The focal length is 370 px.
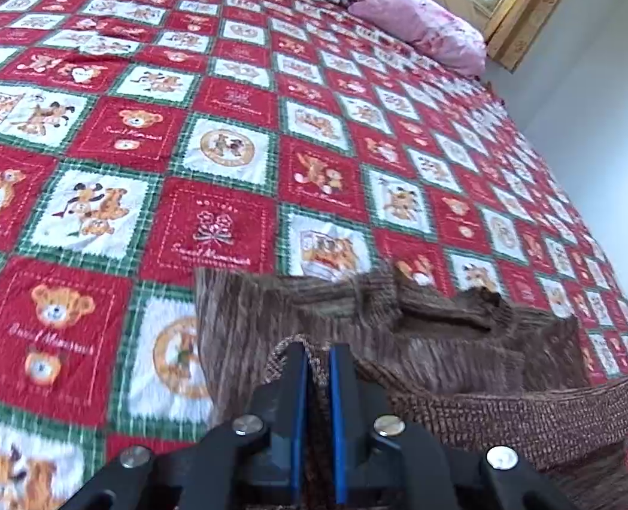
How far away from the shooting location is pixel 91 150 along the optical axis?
25.4 cm

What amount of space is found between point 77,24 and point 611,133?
7.154 ft

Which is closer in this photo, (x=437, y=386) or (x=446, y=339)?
(x=437, y=386)

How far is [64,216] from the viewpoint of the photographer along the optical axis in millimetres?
212

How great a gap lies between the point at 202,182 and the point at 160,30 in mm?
373

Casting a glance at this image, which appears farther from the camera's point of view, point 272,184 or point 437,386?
point 272,184

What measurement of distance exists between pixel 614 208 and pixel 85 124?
6.575 ft

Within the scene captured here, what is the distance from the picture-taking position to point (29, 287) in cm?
17.3

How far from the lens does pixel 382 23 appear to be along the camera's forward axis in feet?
3.477

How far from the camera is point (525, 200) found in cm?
63.0

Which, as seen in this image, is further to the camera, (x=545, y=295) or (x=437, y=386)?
(x=545, y=295)

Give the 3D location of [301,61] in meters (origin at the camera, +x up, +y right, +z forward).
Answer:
(0.326, -0.022, 0.558)

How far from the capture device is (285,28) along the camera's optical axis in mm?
642

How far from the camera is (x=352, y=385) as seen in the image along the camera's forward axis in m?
0.094

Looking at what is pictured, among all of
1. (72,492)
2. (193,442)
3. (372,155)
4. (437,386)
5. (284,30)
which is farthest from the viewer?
(284,30)

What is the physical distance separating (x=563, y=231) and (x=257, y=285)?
0.667 meters

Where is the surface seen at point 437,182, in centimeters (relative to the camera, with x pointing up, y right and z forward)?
(9.8, 16.6, 46.8)

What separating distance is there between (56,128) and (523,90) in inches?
88.20

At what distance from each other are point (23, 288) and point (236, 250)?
0.495 ft

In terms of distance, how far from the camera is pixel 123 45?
37.8cm

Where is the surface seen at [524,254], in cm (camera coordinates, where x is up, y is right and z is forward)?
(0.1, 30.3, 46.6)

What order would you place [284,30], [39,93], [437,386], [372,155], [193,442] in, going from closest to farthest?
1. [193,442]
2. [437,386]
3. [39,93]
4. [372,155]
5. [284,30]

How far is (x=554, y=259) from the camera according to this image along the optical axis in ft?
1.722
